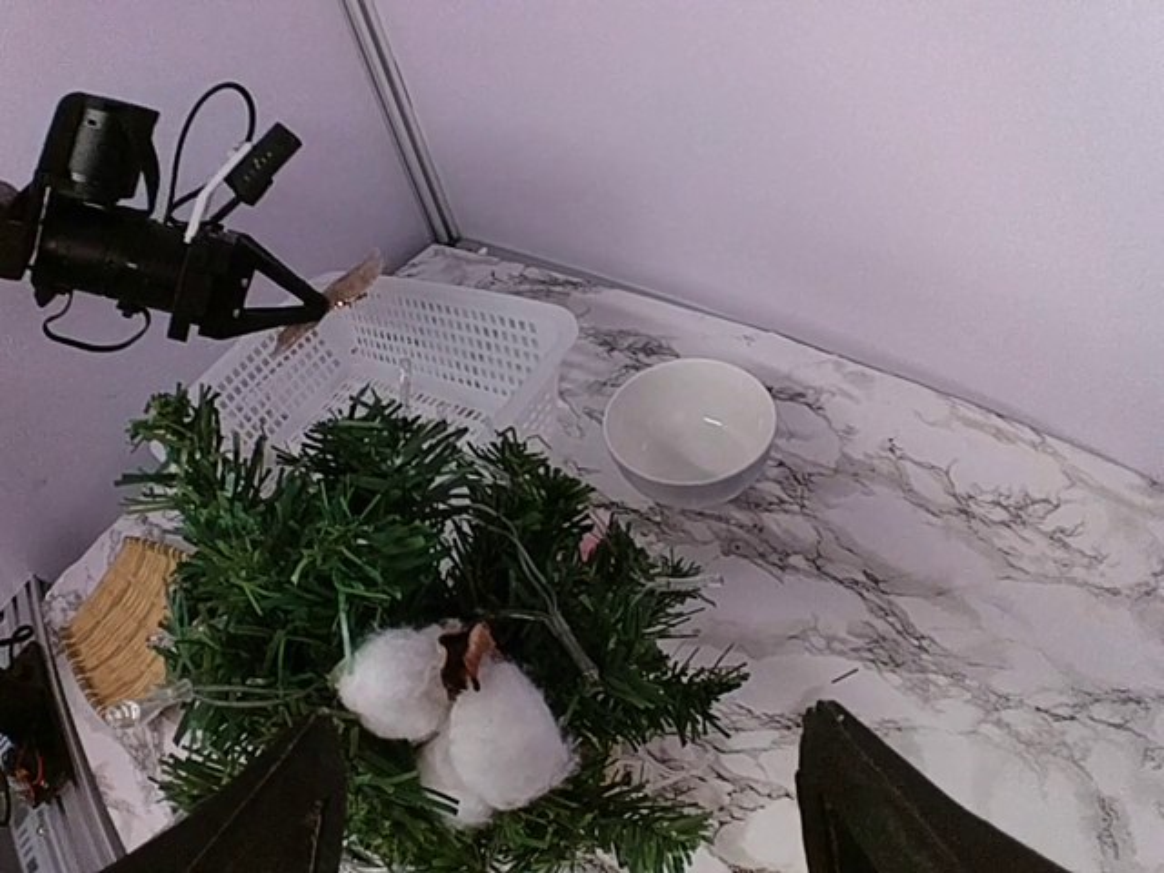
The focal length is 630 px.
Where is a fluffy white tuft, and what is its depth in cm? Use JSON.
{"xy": [439, 777], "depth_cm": 12.9}
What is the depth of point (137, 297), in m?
0.331
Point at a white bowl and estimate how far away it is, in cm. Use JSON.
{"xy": [688, 426], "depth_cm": 46.3}
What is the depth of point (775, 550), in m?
0.407
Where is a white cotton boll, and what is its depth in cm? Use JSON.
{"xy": [511, 755], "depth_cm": 12.3}
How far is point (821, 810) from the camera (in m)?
0.082
